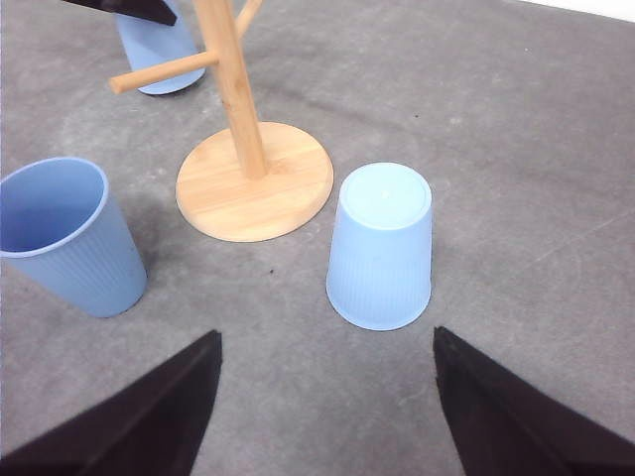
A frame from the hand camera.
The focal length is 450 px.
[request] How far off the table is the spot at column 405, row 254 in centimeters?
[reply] ~8.2 centimeters
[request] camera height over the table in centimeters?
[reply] ~31.7 centimeters
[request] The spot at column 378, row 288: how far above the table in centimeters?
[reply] ~5.1 centimeters
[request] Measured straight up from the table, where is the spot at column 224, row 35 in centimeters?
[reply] ~15.4 centimeters
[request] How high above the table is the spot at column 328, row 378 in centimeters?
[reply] ~0.0 centimeters
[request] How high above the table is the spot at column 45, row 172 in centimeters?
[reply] ~10.2 centimeters
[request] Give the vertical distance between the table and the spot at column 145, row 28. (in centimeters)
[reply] ~8.0 centimeters
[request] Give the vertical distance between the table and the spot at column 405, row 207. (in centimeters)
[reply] ~10.7 centimeters
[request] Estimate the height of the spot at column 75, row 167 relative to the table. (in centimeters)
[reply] ~10.3 centimeters
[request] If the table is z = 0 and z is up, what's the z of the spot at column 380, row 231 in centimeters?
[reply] ~10.4 centimeters
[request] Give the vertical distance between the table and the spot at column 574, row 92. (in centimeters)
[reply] ~0.0 centimeters
